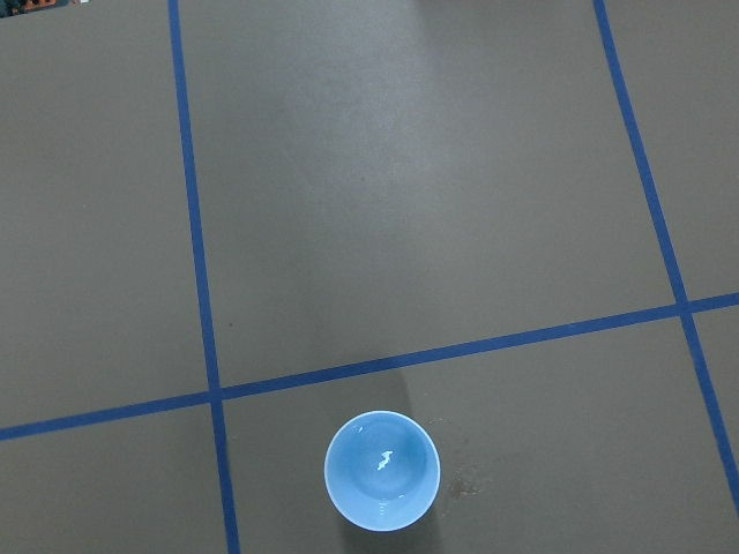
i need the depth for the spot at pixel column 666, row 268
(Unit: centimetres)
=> That's 45.3cm.
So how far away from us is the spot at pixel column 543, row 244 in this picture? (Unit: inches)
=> Close to 18.2in.
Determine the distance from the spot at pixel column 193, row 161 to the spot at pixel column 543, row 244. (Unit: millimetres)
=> They're about 324mm apart.
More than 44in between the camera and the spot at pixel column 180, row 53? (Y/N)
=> N
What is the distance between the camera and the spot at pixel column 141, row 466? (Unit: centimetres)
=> Its depth is about 44.4cm.
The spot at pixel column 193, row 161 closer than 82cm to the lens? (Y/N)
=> Y
